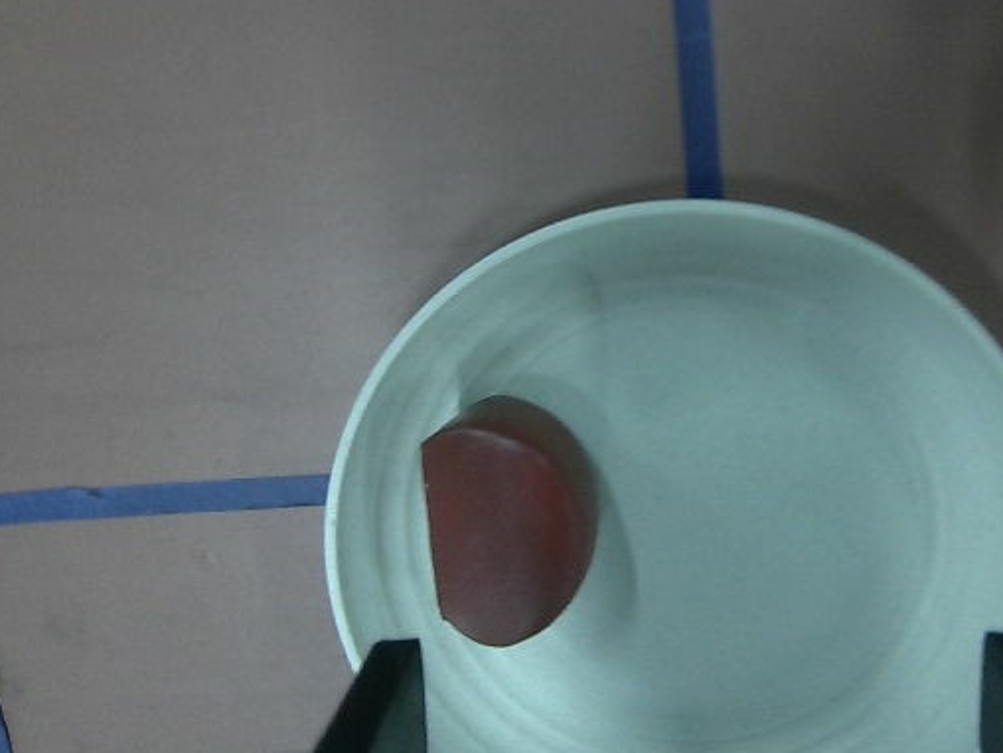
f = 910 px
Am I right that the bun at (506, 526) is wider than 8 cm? no
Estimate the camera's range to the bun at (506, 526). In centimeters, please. approx. 22.4 cm
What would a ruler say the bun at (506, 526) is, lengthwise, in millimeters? approx. 62 mm
